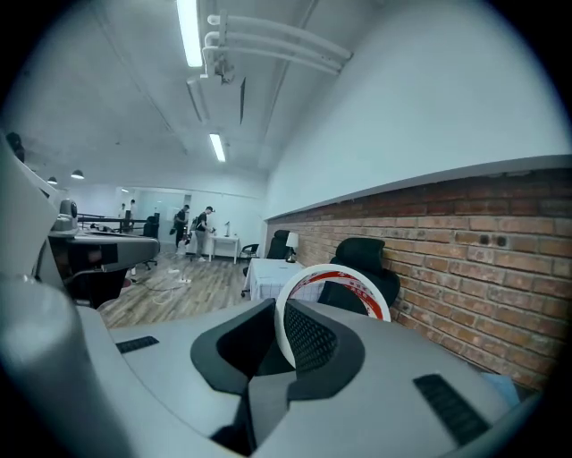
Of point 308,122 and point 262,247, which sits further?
point 262,247

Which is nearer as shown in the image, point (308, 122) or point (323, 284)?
point (323, 284)

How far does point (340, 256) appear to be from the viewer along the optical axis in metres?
0.838

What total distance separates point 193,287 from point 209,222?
240.6cm

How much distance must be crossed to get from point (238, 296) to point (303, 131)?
2664 mm

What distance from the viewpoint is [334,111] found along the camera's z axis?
94.2 centimetres

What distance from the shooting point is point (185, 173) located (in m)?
3.537

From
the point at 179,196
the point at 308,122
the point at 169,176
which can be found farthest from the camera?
the point at 179,196

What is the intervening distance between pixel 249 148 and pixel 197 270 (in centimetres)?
322.4

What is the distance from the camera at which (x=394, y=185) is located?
1.762ft

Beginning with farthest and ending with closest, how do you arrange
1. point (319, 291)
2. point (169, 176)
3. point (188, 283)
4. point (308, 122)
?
point (169, 176), point (188, 283), point (308, 122), point (319, 291)

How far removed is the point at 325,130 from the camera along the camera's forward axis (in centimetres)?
108.6

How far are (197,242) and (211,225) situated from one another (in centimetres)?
66.7

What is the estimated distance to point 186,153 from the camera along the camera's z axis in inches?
133.61

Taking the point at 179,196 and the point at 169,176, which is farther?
the point at 179,196

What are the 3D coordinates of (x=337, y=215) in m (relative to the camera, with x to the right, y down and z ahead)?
(0.442, -0.146, 1.114)

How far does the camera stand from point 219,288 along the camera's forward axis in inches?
84.40

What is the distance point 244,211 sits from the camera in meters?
4.145

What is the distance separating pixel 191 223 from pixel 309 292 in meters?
4.171

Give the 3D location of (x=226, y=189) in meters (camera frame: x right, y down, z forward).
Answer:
(-1.873, -1.358, 3.965)

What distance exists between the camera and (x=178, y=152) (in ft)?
11.118

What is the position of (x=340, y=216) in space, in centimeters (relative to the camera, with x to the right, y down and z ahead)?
(45.2, -12.7, 107.9)

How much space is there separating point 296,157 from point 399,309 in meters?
2.025
